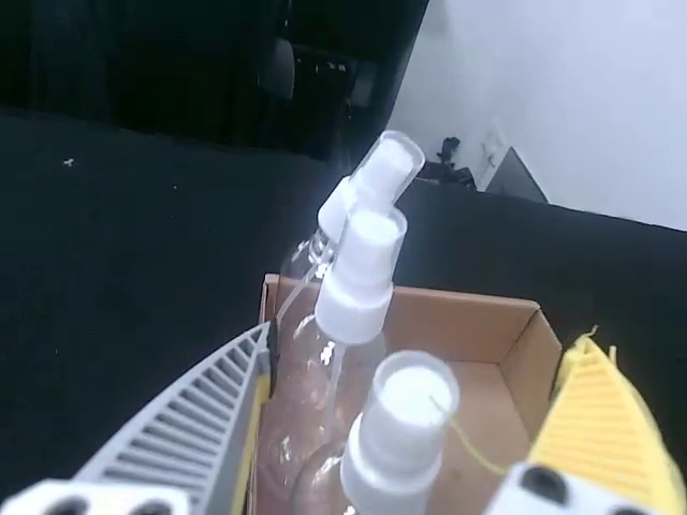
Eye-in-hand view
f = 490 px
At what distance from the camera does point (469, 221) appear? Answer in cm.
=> Around 43.2 cm
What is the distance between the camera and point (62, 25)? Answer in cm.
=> Around 56.0 cm
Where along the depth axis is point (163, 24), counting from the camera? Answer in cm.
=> Around 61.6 cm
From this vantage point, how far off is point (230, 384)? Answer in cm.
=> Around 10.2 cm
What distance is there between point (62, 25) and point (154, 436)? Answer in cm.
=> Around 62.0 cm
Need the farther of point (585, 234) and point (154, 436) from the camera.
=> Point (585, 234)
